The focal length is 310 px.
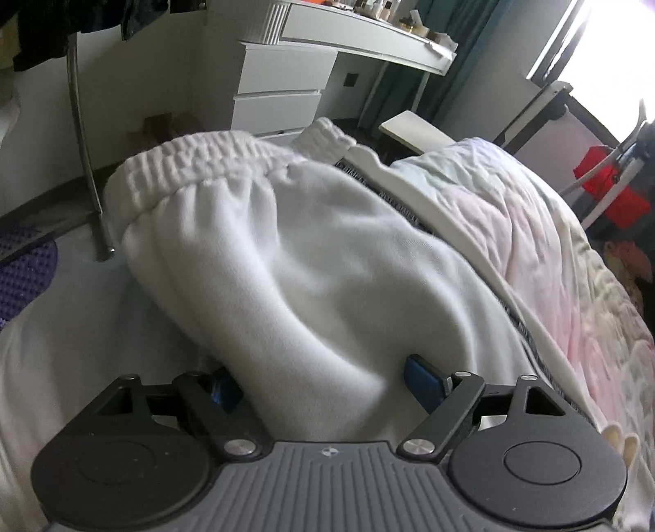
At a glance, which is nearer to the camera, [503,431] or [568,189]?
[503,431]

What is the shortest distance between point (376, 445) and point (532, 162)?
1.807m

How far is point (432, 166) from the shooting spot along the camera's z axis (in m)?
0.436

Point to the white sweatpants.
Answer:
(286, 254)

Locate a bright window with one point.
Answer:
[614, 44]

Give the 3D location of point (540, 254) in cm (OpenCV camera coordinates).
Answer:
(29.6, -4.1, 35.8)

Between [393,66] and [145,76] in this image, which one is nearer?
[145,76]

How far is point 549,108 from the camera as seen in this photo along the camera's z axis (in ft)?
2.123

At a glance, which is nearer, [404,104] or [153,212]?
[153,212]

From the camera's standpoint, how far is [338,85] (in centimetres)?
148.0

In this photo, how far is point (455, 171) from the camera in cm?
43.4

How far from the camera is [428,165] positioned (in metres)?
0.437

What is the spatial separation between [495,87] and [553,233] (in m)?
1.457

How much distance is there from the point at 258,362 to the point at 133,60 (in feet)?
4.003

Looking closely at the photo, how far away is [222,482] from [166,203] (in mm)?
123

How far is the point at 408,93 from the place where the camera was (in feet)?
4.982

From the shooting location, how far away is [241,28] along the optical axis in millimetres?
649

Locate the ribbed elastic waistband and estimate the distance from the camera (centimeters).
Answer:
(192, 167), 14.0 centimeters

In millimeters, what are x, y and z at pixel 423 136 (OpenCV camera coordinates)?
(365, -579, 1071)

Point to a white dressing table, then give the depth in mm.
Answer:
(368, 37), 861 mm

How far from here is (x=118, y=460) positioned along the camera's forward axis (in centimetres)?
4.6

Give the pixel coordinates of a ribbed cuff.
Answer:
[327, 136]
